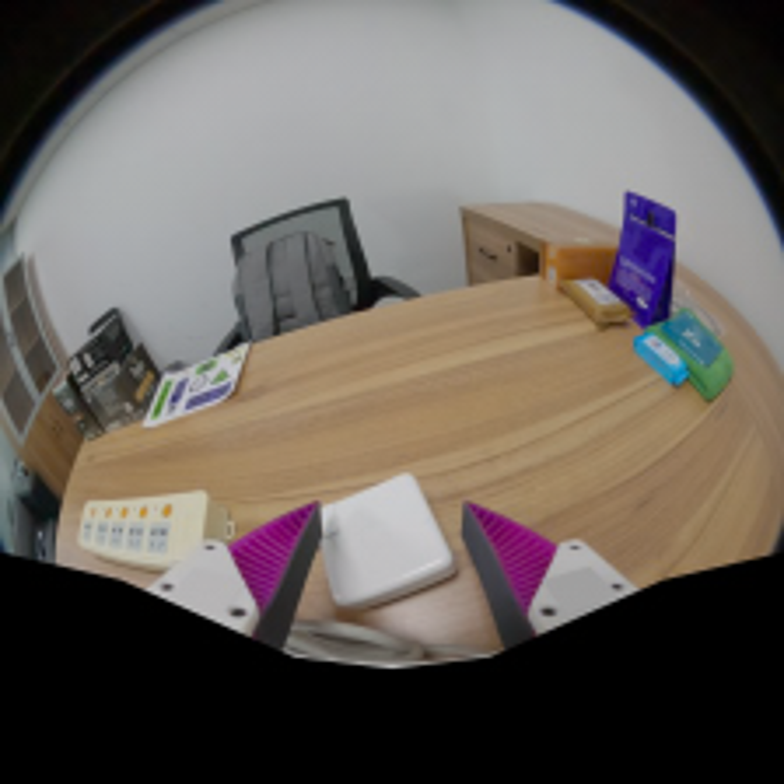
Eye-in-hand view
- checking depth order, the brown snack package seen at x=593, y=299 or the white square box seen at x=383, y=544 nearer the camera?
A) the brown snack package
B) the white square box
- B
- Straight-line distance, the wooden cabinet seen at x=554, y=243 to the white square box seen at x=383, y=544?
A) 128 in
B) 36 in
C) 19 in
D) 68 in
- C
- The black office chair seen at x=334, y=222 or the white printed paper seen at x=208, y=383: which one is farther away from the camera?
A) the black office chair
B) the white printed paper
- A
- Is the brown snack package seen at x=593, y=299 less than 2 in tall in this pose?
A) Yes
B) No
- A
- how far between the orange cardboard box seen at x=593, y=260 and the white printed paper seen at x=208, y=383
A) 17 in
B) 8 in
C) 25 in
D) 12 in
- C
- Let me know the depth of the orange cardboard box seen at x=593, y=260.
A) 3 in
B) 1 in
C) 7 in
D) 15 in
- D
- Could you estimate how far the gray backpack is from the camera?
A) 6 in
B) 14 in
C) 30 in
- C
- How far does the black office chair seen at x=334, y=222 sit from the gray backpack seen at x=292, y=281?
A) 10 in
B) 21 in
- A
